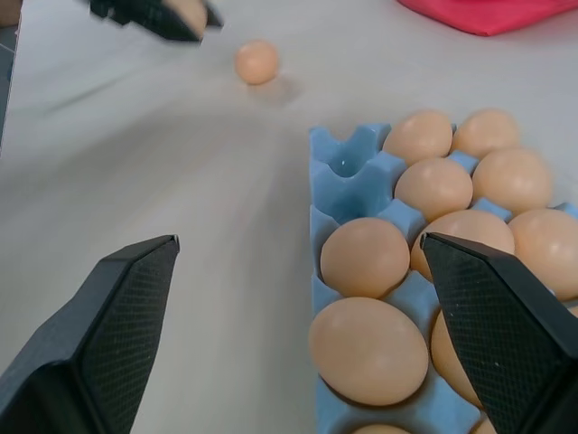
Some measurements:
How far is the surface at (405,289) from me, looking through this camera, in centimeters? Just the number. 15.1
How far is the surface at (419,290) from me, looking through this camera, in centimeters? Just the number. 14.9
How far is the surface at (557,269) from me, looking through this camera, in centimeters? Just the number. 16.2
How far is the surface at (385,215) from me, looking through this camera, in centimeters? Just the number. 18.3
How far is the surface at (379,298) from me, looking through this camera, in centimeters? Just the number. 15.4
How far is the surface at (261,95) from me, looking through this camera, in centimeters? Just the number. 34.5
